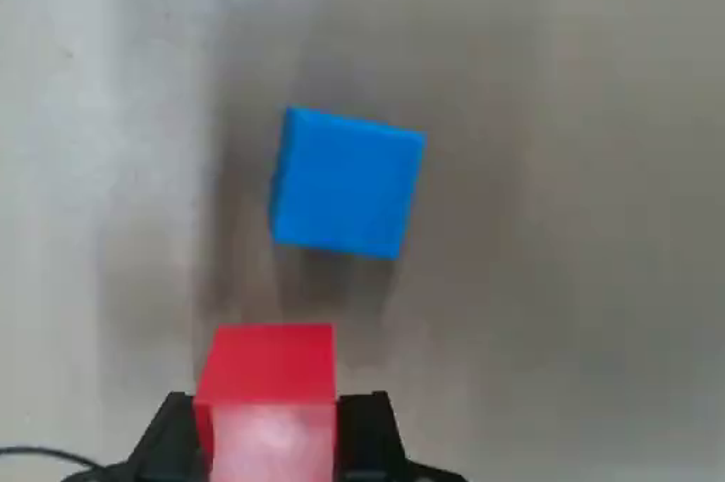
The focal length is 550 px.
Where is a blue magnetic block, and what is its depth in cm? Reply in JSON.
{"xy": [343, 182], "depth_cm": 14.2}
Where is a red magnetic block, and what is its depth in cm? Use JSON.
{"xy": [268, 406], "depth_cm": 12.1}
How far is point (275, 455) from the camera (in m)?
0.124
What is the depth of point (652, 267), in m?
0.200
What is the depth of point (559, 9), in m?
0.171
